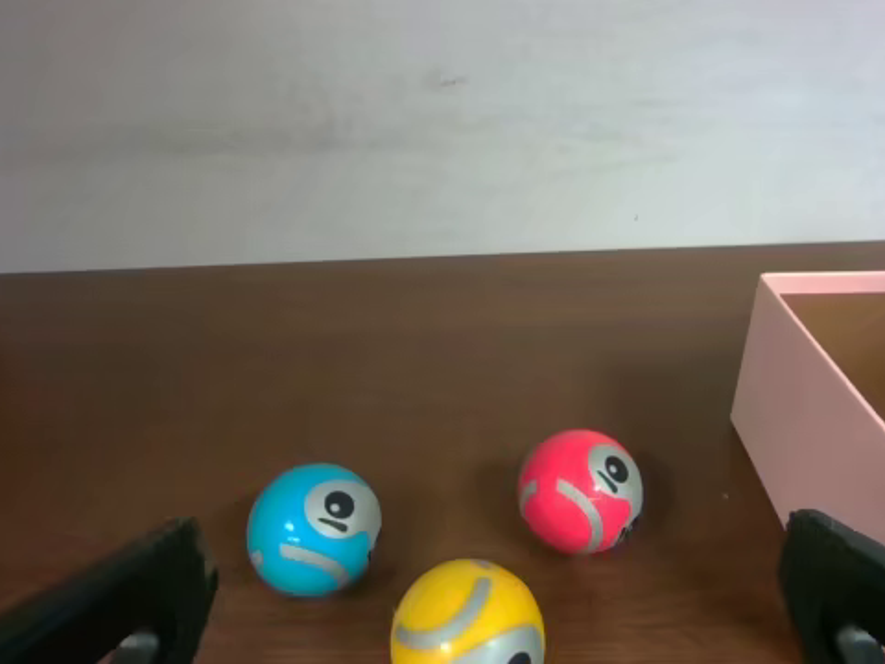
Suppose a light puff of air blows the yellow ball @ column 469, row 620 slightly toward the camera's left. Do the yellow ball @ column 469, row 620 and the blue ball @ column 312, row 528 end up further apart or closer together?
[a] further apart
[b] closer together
[b]
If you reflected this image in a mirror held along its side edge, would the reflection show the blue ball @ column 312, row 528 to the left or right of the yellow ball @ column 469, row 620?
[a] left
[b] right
[b]
